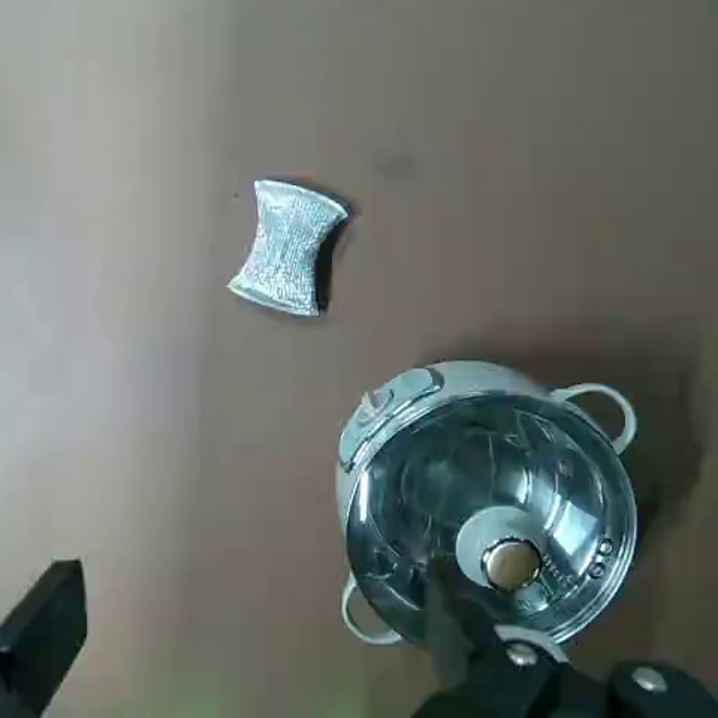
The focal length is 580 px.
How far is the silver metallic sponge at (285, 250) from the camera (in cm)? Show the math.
Real size ≈ 12.0 cm
Endpoints: (269, 308), (304, 188)
Apparent size = √((304 - 269)² + (308 - 188)²) = 125 px
Distance = focal length · real size / apparent size = 580 · 12.0 / 125 = 55.7 cm
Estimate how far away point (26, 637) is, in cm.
10.9
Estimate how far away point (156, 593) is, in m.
0.65
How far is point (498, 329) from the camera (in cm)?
58.2
